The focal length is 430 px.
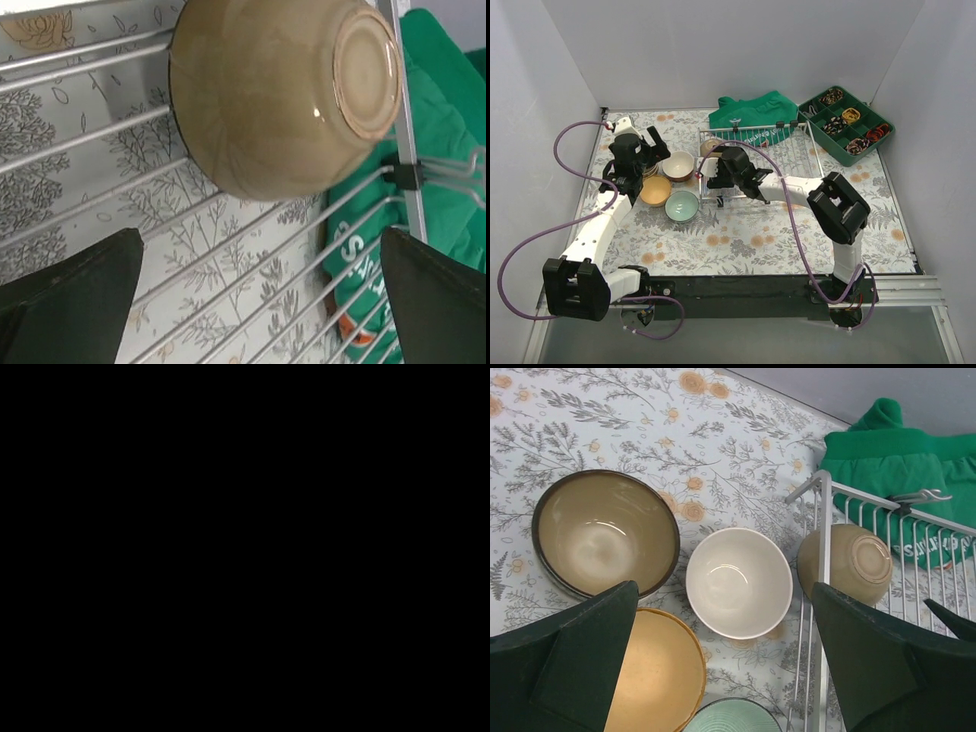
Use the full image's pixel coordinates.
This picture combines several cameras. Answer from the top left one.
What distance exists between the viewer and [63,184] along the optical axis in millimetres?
195

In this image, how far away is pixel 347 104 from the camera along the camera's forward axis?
0.161 m

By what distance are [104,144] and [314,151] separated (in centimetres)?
10.3

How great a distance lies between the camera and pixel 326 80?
15.3cm

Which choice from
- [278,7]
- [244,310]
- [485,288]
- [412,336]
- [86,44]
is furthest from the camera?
[244,310]

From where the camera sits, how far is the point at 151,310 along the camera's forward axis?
0.230 m

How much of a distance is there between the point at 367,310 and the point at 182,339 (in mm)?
136

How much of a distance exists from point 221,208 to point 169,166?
5.1cm

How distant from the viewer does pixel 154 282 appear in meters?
0.231

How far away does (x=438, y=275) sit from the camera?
0.316 feet

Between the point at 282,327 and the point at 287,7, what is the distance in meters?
0.228

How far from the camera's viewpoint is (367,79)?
0.557ft

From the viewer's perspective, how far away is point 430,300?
0.332 feet

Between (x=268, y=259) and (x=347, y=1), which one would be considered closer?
(x=347, y=1)

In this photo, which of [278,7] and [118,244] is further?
[278,7]

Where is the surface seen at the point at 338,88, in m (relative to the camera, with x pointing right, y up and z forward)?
(0.035, 0.035, 0.156)

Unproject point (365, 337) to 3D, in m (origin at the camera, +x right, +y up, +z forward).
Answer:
(0.092, -0.117, 0.314)
